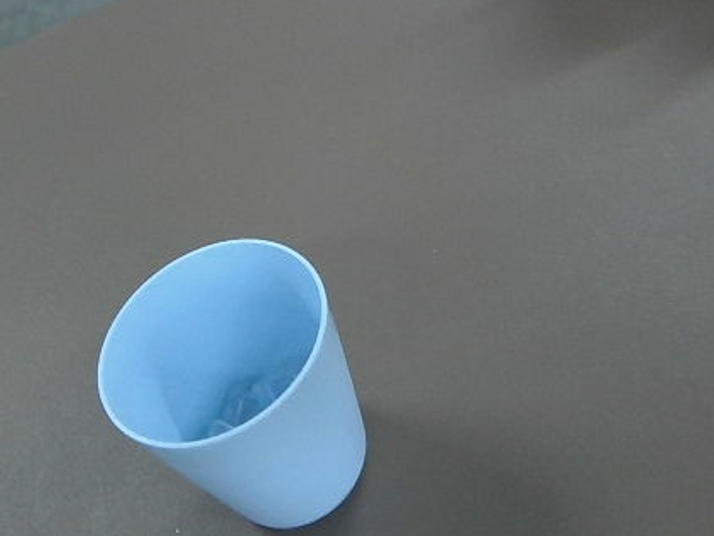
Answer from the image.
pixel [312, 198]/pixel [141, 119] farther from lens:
Pixel [141, 119]
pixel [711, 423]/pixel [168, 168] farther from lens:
Pixel [168, 168]
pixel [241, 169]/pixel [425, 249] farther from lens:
Pixel [241, 169]
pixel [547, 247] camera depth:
342 mm
